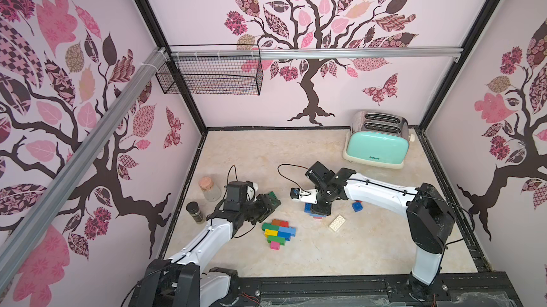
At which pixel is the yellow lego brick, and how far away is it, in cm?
(267, 232), 85.2 cm
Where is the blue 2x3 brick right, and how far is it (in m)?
(287, 236), 0.850 m
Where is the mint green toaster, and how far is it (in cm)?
(380, 139), 95.7 cm
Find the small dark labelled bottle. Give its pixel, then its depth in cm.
(192, 207), 83.8 cm
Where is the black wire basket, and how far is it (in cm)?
(208, 70), 96.8 cm
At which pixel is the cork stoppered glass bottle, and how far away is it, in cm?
(211, 191), 91.7 cm
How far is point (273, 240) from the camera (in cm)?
83.6
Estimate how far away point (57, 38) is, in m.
0.528
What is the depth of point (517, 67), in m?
0.733
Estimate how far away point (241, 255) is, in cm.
83.7
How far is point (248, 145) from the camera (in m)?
1.165
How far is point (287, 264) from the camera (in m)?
0.810
